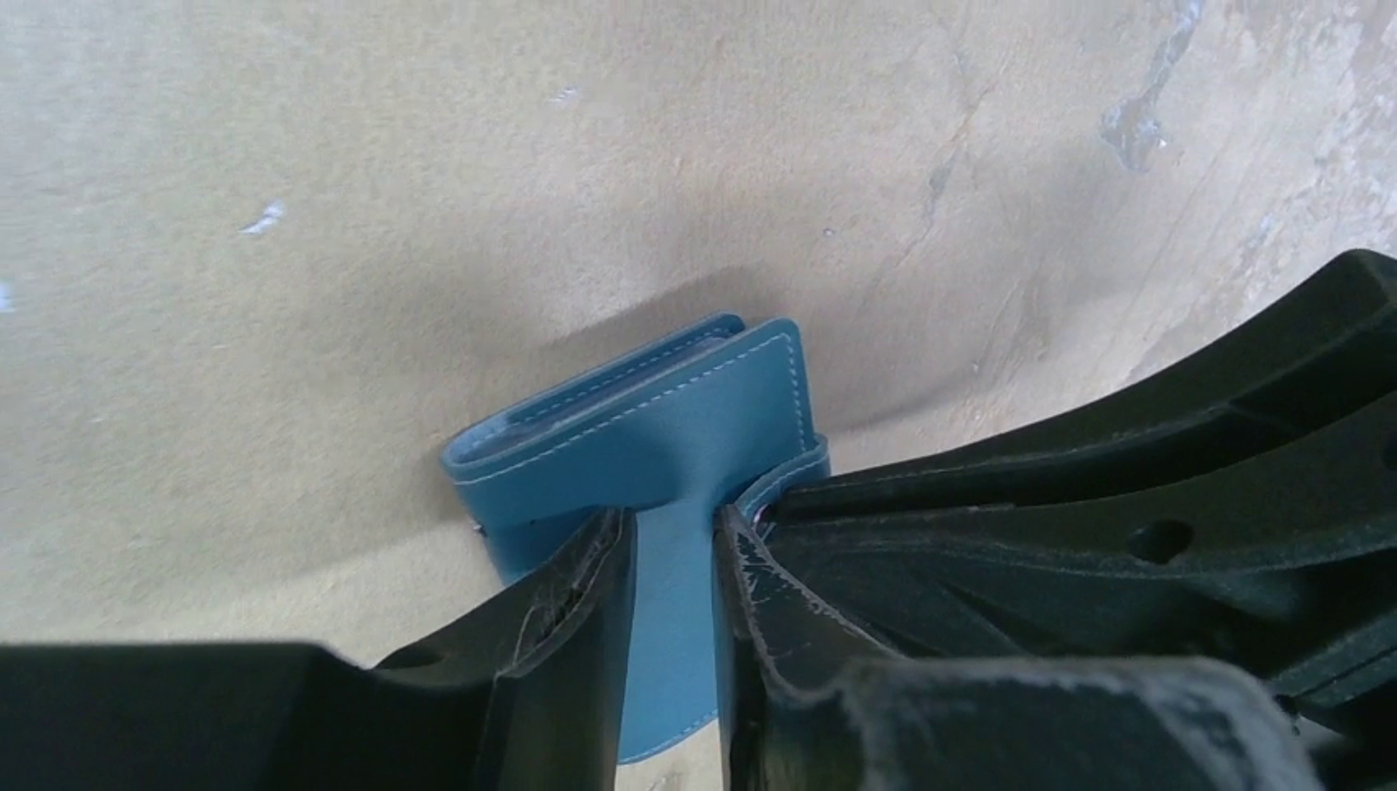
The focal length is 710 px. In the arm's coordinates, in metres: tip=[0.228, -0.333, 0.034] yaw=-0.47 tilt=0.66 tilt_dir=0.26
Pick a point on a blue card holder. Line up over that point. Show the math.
Blue card holder: at (671, 435)
Where the gripper would land: (659, 509)
Offset right in the image ≈ 0.003 m
Offset up in the image ≈ 0.016 m
Image right, in the arm's axes = (cos(yaw), sin(yaw)) = (cos(-0.47), sin(-0.47)) = (0.892, -0.453)
Image up, in the arm's axes = (-sin(yaw), cos(yaw)) = (0.453, 0.892)
Move = offset right · image right + offset up · image up = 0.003 · (0.892, -0.453) + 0.016 · (0.453, 0.892) = (0.010, 0.013) m
Goal = tip + move = (0.228, -0.333) + (0.010, 0.013) = (0.238, -0.320) m
Length of the move = √(0.010² + 0.013²) = 0.016 m
Lined up to begin with (within 0.02 m)? 0.016 < 0.02, so yes
